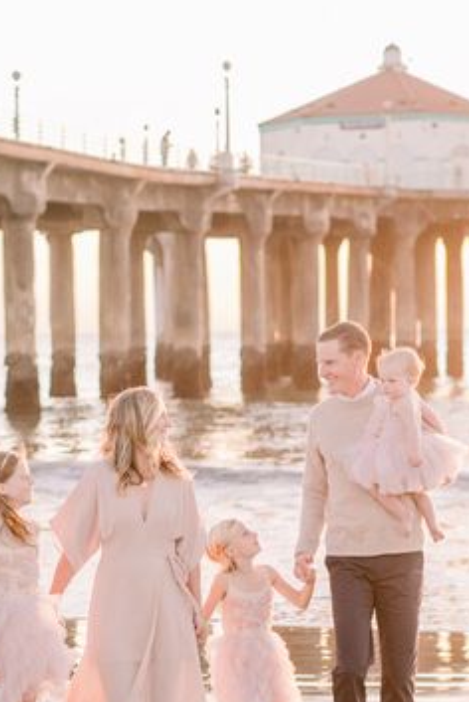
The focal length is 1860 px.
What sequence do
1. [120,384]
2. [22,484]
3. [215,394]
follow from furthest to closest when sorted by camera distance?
1. [215,394]
2. [120,384]
3. [22,484]

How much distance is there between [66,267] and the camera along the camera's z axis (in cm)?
5167

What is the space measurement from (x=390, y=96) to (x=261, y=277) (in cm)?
2514

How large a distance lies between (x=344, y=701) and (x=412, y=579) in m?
0.43

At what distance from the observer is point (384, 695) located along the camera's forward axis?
583 cm

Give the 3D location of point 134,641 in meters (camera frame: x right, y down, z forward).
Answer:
(-0.30, 0.88, 5.62)

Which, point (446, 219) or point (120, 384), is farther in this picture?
point (446, 219)

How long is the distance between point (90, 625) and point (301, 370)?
51541mm

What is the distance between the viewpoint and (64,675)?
5600 millimetres

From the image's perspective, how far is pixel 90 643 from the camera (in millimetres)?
5699

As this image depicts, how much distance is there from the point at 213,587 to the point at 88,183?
3891 cm

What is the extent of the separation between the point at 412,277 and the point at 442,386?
4124mm

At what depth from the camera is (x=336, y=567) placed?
584 centimetres

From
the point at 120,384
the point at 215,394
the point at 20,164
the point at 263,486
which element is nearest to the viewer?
the point at 263,486

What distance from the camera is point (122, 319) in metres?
46.7

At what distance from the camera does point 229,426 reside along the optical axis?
39.9 metres

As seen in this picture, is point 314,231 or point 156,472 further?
point 314,231

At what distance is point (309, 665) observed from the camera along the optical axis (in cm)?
928

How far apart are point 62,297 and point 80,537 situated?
151 ft

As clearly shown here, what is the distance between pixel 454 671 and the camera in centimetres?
894

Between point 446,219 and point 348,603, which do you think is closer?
point 348,603

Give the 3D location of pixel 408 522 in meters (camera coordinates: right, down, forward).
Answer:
(0.54, 0.54, 5.83)

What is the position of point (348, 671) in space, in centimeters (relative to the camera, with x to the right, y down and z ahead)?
(36, 100, 578)
